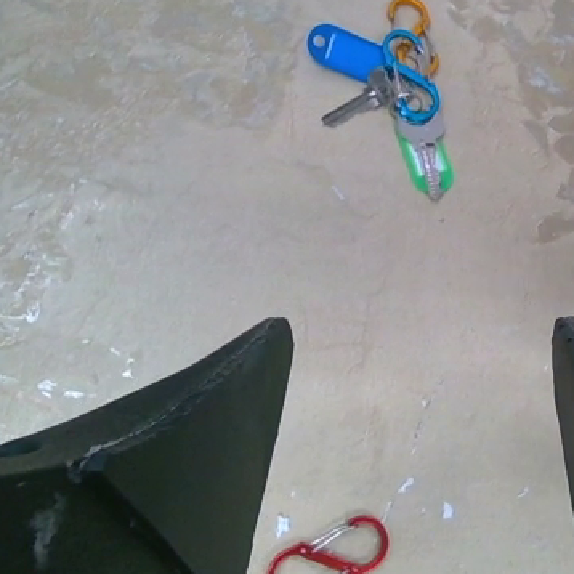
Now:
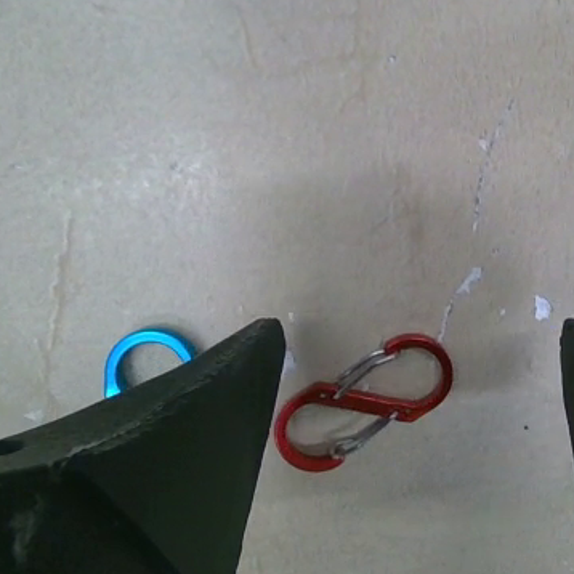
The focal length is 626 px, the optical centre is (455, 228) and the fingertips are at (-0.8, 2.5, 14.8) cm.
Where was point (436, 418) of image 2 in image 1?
out of view
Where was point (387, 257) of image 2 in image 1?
[358, 463]
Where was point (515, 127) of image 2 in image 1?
[443, 395]
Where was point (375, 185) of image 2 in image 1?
[359, 418]
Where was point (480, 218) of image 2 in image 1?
[416, 447]
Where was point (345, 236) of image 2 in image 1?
[336, 446]
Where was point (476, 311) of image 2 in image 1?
[407, 507]
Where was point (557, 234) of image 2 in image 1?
[460, 464]
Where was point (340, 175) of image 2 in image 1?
[340, 409]
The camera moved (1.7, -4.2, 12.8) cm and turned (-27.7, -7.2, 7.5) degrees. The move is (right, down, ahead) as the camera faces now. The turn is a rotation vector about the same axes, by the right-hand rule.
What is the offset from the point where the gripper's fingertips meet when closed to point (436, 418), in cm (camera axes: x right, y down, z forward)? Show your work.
Match in image 1: out of view, so can't triangulate
Estimated depth ≈ 17.3 cm
Right of the camera = (x - centre x) · depth / focal length = (436 - 455) · 17.3 / 626 = -0.5 cm
Down from the camera = (y - centre y) · depth / focal length = (418 - 228) · 17.3 / 626 = 5.3 cm
Offset = (right, down, depth) - fingertips = (-0.5, 5.3, 17.3) - (-0.8, 2.5, 14.8) = (0.3, 2.8, 2.5) cm
Is that point where the fingertips would close? no
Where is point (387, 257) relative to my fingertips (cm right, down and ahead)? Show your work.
Match in image 1: (358, 463)
Lens distortion: small
With the camera's turn undone = (358, 463) rotated by (27.7, 7.2, -7.5) degrees = (452, 154)
Disparity in y = 154 - 257 = -103 px
Pixels from centre = 154 - 228 = -74 px
Depth = (focal length · move down - pixels from centre · move ahead) / disparity = (626 · (-4.2) - (-74) · 12.8) / (-103) = (-2629.2 - (-947.2)) / (-103) = -1682 / (-103) = 16.3 cm
Right of the camera = (x - centre x) · depth / focal length = (387 - 455) · 16.3 / 626 = -1.8 cm
Down from the camera = (y - centre y) · depth / focal length = (257 - 228) · 16.3 / 626 = 0.8 cm
Offset = (right, down, depth) - fingertips = (-1.8, 0.8, 16.3) - (-0.8, 2.5, 14.8) = (-1.0, -1.7, 1.5) cm
Is that point where the fingertips would close? no
